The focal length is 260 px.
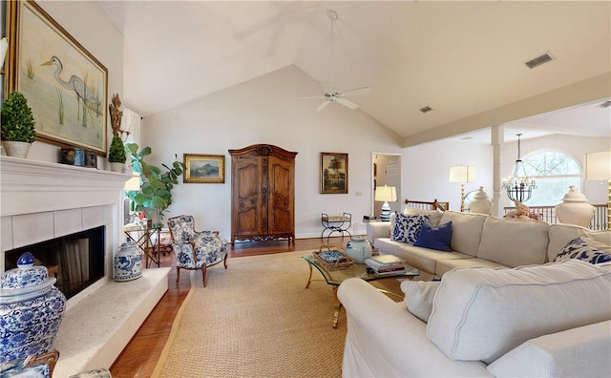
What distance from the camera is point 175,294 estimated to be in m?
2.86

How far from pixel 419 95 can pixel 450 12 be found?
1.94 meters

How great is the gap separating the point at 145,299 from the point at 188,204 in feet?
10.8

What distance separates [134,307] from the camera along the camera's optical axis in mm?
2045

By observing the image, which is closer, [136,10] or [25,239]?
[25,239]

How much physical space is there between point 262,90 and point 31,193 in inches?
186

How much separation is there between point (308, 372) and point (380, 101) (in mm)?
5355

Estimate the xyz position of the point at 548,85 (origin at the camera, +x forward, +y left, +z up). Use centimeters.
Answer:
(364, -345, 147)

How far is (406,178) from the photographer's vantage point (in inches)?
272

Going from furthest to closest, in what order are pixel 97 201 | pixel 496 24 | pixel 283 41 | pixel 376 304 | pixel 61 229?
pixel 283 41, pixel 496 24, pixel 97 201, pixel 61 229, pixel 376 304

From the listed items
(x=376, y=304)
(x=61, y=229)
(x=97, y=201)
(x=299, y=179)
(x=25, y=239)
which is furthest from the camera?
(x=299, y=179)

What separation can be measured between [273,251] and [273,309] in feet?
7.52

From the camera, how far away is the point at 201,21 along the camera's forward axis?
10.1 ft

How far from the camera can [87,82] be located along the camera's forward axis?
2217 mm

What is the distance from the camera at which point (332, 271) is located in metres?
2.38

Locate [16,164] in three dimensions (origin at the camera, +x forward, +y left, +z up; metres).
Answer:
(1.36, 1.53, 0.13)

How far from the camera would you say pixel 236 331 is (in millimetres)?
2129

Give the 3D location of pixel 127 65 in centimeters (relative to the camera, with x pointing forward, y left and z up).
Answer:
(334, 232, 161)

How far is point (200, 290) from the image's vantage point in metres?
2.96

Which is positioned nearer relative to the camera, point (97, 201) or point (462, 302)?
point (462, 302)

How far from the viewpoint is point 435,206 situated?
5254mm

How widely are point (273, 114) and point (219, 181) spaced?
1.91 meters

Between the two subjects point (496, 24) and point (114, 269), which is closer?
point (114, 269)
